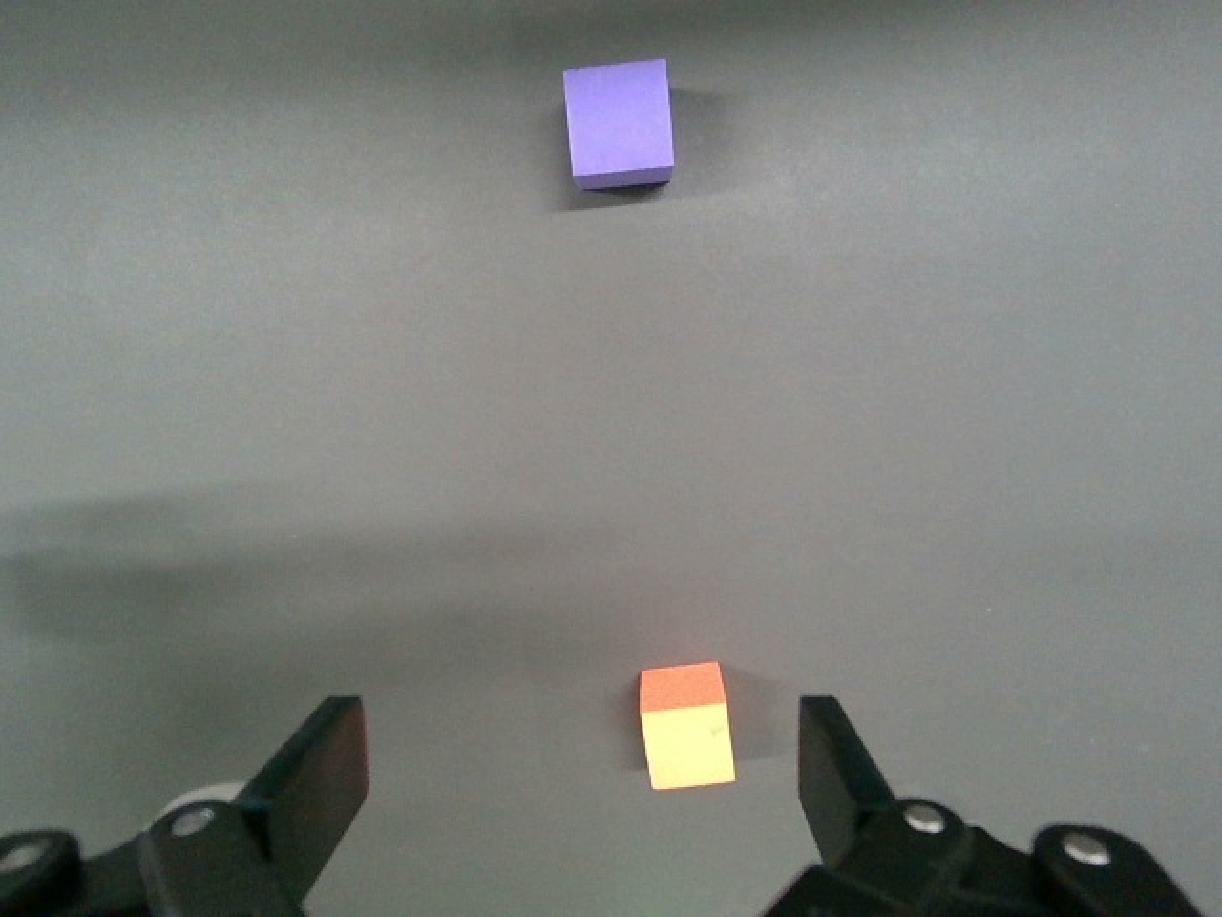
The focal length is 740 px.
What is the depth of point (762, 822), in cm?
58.8
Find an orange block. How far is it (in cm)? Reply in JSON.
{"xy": [688, 728], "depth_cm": 51.7}
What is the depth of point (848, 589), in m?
0.54
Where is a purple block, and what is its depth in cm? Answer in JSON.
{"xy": [619, 125], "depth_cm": 43.3}
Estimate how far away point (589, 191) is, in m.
0.49
